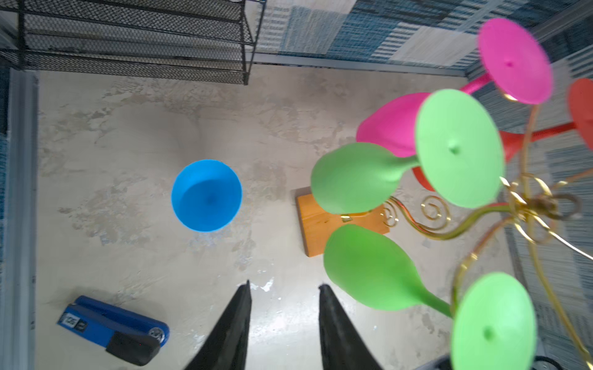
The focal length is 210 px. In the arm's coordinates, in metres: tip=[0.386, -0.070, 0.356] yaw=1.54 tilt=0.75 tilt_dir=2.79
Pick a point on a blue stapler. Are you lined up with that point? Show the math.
Blue stapler: pixel (132, 335)
Spot straight below the gripper: (233, 248)
Gap right in the picture ≈ -0.142 m
Gap up in the picture ≈ -0.110 m
Picture right, in the arm's axes = (cos(yaw), sin(yaw)) = (cos(1.54), sin(1.54)) = (0.031, 1.000)
Picture up, in the arm's axes = (-sin(yaw), cos(yaw)) = (-1.000, 0.031)
Move = gap right × picture right + gap up × picture up = -0.142 × (0.031, 1.000) + (-0.110) × (-1.000, 0.031) = (0.106, -0.145) m
New position = tip + move = (0.386, -0.070) + (0.106, -0.145) = (0.492, -0.215) m
Distance to move = √(0.106² + (-0.145)²) = 0.180 m
Lined up (within 0.02 m)? 0.180 ≥ 0.02, so no
